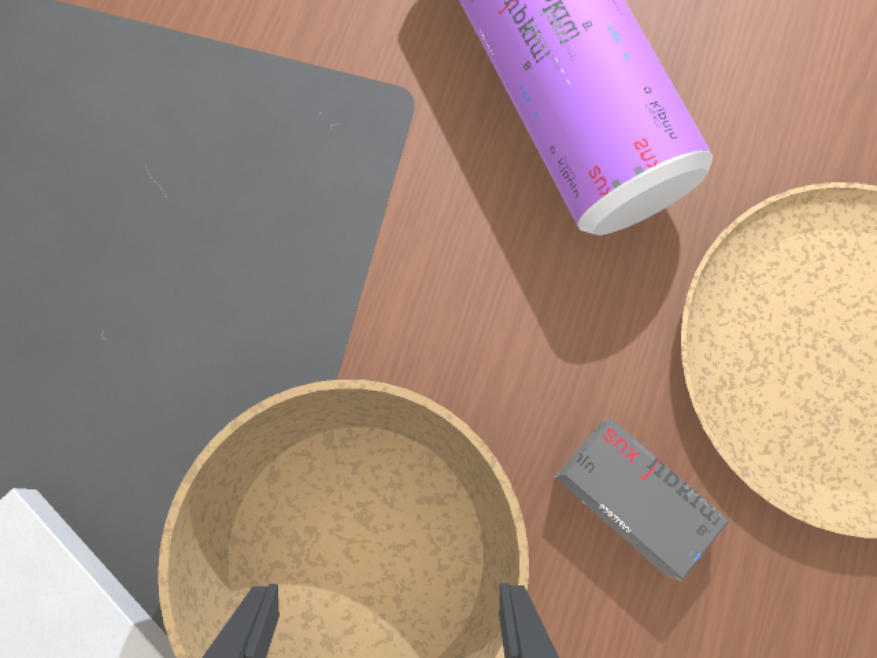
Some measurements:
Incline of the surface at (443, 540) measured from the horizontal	0 deg
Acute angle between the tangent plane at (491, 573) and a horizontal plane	74 deg
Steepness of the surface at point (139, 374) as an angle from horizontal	0 deg
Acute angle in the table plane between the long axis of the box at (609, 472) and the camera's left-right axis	42 deg
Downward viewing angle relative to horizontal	77 deg
